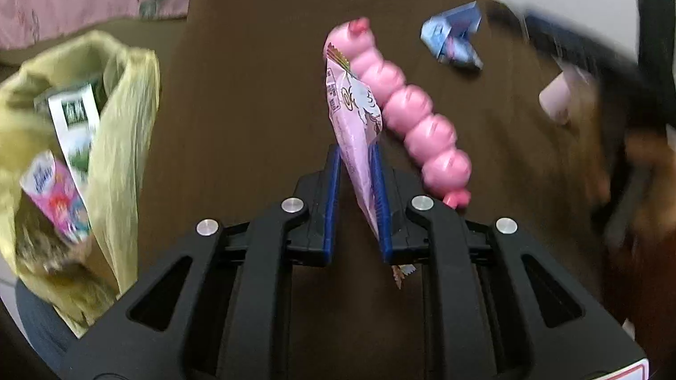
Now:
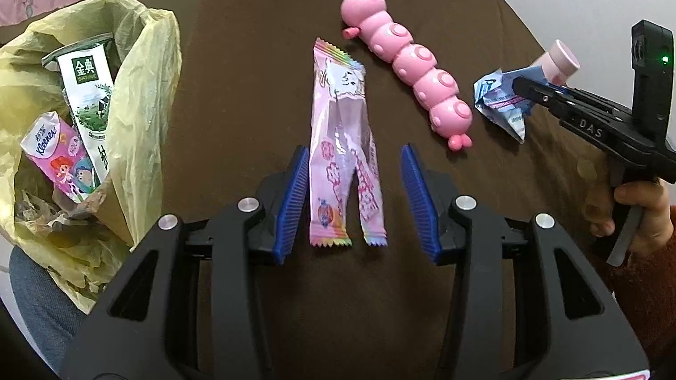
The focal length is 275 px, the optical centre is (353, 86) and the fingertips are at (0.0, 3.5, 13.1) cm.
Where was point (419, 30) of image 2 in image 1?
[417, 66]
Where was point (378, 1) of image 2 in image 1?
[365, 38]
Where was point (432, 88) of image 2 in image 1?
[426, 140]
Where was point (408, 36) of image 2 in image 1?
[398, 79]
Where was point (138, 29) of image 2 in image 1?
[120, 74]
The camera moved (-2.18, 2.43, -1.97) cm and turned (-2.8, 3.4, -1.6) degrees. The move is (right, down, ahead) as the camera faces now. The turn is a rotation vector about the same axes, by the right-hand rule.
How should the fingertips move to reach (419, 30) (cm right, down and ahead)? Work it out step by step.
Same point in image 1: (417, 66)
Lens distortion: too large to triangulate
Depth by eye ≈ 26.4 cm
Right of the camera ≈ 6.6 cm
Down from the camera ≈ -5.6 cm
Offset = (right, down, depth) - fingertips = (6.6, -5.6, 26.4) - (0.0, 3.5, 13.1) = (6.6, -9.1, 13.3) cm
Between the fingers? no
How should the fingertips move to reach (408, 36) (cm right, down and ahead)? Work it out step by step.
Same point in image 1: (398, 79)
Lens distortion: small
Corrected for the turn = (398, 79) rotated by (2.8, -3.4, 1.6) degrees = (382, 67)
Disparity in y = 67 - 36 = 31 px
Pixels from centre = 67 - 86 = -19 px
Depth = (focal length × move down - pixels from centre × move ahead) / disparity = (275 × 2.43 - (-19) × (-1.97)) / 31 = (668.25 - 37.43) / 31 = 630.82 / 31 = 20.3 cm
Right of the camera = (x - centre x) × depth / focal length = (408 - 353) × 20.3 / 275 = 4.1 cm
Down from the camera = (y - centre y) × depth / focal length = (36 - 86) × 20.3 / 275 = -3.7 cm
Offset = (right, down, depth) - fingertips = (4.1, -3.7, 20.3) - (0.0, 3.5, 13.1) = (4.1, -7.2, 7.2) cm
Between the fingers? no
